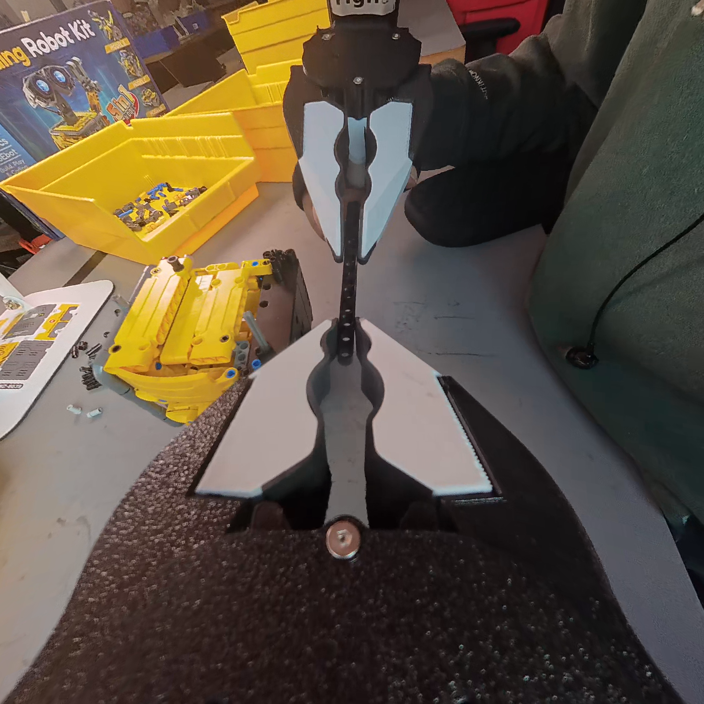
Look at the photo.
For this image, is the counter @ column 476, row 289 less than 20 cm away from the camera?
No.
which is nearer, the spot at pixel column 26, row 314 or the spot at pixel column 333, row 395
The spot at pixel column 333, row 395.
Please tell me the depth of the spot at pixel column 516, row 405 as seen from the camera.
Approx. 19.4 cm.
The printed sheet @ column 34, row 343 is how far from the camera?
Approx. 33.3 cm.
